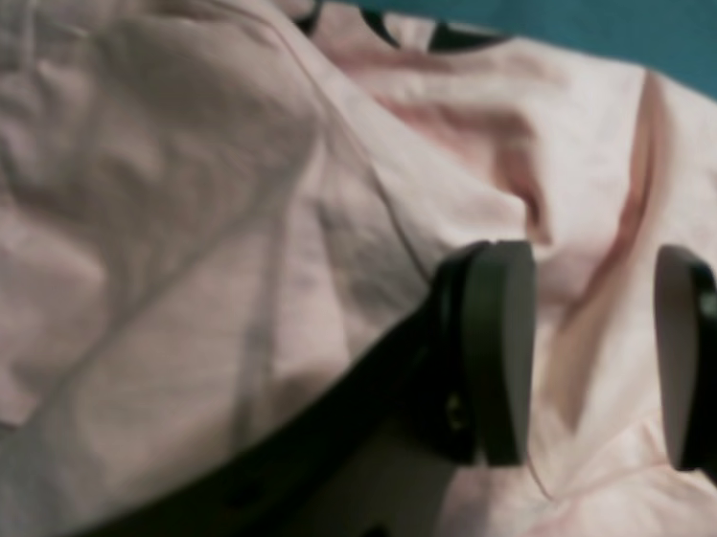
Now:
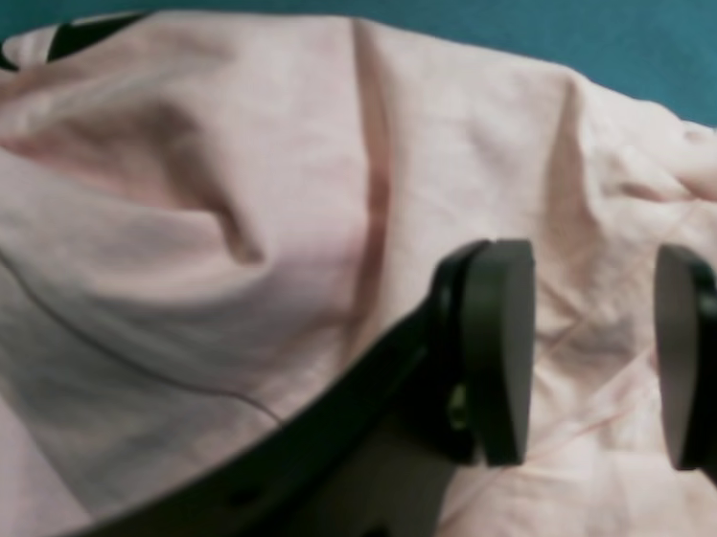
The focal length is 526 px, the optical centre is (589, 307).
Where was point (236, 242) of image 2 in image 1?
[534, 226]
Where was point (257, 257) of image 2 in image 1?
[547, 240]
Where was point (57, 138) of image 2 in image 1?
[427, 114]
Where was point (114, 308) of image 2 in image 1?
[448, 251]
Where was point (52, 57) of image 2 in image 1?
[430, 49]
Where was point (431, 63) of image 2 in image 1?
[705, 122]
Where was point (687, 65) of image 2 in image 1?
out of view
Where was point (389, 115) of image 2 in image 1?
[661, 155]
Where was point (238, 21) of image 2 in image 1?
[572, 57]
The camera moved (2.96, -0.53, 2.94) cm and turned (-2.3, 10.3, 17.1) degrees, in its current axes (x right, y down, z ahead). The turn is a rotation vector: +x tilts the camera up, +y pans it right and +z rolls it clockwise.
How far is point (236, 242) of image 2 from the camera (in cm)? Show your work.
Match in image 1: (534, 226)
Lens distortion: small
Without the rotation = (534, 226) rotated by (2.3, -10.3, -17.1) degrees = (410, 236)
Shift in x = 410 - 236 = 174 px
Pixels from centre = 410 - 589 = -179 px
Depth = (focal length * move right - pixels from centre * move ahead) / shift = (526 * 2.96 - (-179) * 2.94) / 174 = (1556.96 - (-526.26)) / 174 = 2083.22 / 174 = 12.0 cm
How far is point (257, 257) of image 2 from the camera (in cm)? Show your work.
Match in image 1: (547, 240)
Lens distortion: small
Without the rotation = (547, 240) rotated by (2.3, -10.3, -17.1) degrees = (428, 246)
Shift in x = 428 - 257 = 171 px
Pixels from centre = 428 - 589 = -161 px
Depth = (focal length * move right - pixels from centre * move ahead) / shift = (526 * 2.96 - (-161) * 2.94) / 171 = (1556.96 - (-473.34)) / 171 = 2030.3 / 171 = 11.9 cm
